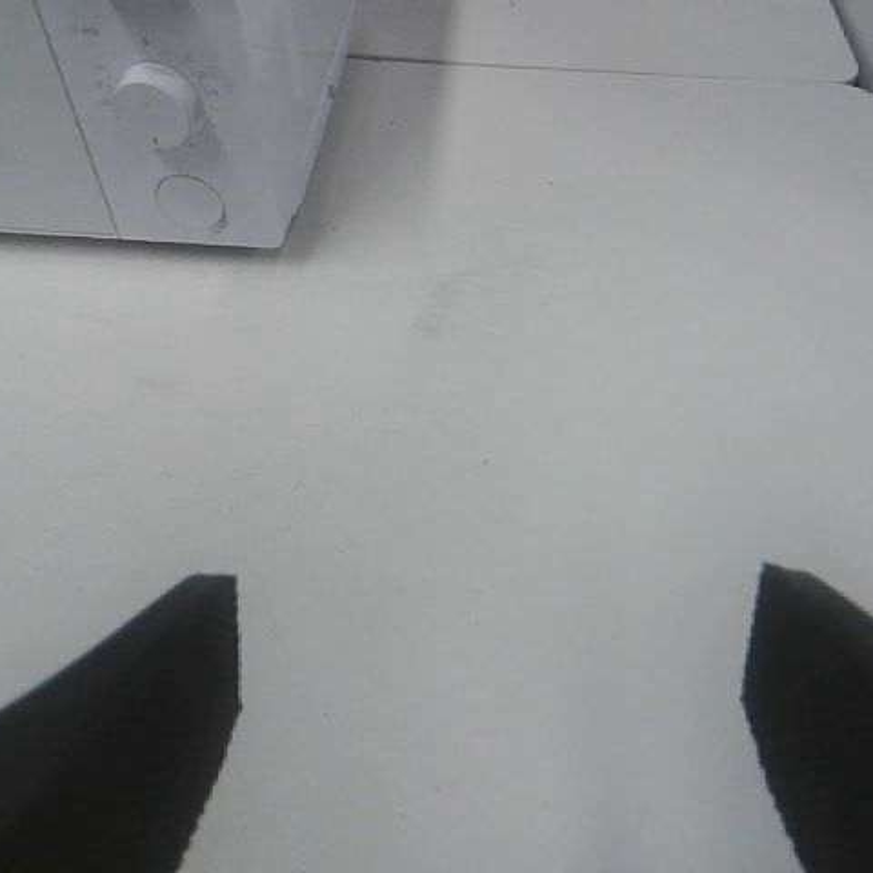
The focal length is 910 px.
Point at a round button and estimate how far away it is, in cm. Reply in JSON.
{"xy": [157, 100], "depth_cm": 43.1}
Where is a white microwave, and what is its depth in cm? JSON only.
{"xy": [124, 119], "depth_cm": 44.0}
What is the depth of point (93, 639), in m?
0.376
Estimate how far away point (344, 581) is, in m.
0.396
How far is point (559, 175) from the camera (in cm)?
60.3
